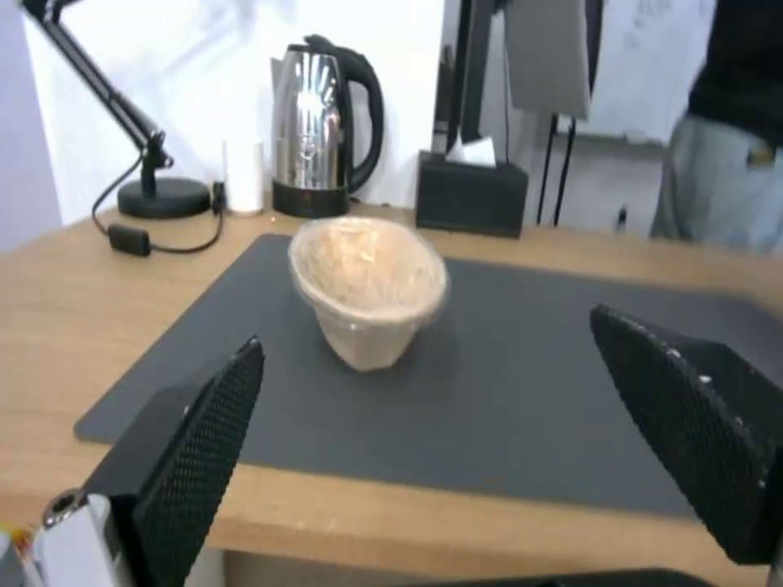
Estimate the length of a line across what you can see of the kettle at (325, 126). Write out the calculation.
True size ≈ 19.9 cm
Endpoints: (273, 124), (382, 130)
Size in pixels = √((382 - 273)² + (130 - 124)²) = 109 px
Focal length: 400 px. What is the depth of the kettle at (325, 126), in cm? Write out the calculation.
Depth = focal length · true size / size in pixels = 400 · 19.9 / 109 = 73.0 cm
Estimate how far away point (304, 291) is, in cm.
32.6
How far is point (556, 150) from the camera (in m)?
2.67
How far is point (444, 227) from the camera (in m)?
0.74
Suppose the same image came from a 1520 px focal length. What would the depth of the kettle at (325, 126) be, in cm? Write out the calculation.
Depth = focal length · true size / size in pixels = 1520 · 19.9 / 109 = 277.5 cm
